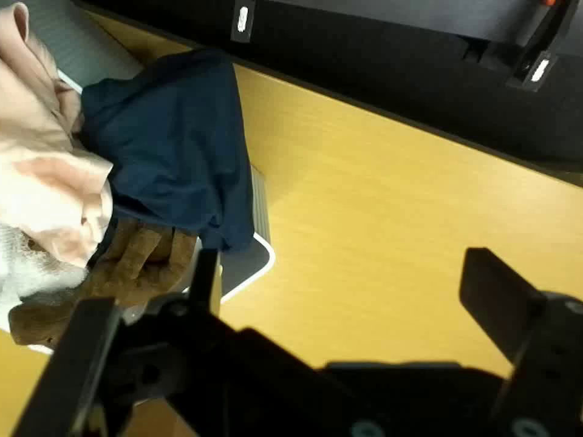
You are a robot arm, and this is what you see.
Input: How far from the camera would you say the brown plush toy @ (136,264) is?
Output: 46.7cm
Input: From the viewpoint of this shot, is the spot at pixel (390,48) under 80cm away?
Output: no
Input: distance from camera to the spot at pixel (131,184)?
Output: 40.1cm
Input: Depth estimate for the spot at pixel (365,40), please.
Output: 119.5cm
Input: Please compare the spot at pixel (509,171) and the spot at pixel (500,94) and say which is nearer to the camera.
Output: the spot at pixel (509,171)
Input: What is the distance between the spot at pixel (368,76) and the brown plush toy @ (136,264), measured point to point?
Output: 97.2cm
